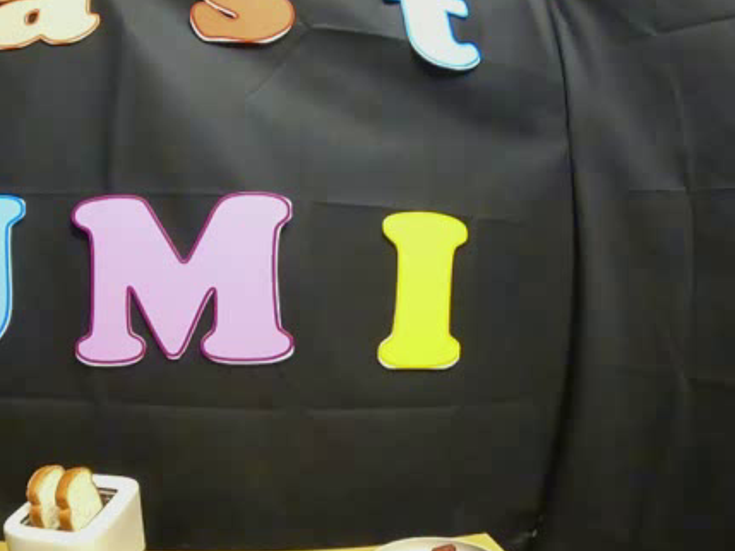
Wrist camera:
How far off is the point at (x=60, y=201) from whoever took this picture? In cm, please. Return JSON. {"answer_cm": 77.5}
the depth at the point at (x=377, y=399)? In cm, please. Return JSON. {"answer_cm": 98.4}
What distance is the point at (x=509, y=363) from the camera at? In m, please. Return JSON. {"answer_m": 1.119}
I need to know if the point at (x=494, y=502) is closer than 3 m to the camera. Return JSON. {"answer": true}
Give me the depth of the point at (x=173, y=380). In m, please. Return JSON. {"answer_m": 0.832}
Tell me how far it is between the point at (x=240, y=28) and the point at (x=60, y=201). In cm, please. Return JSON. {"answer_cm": 50.8}
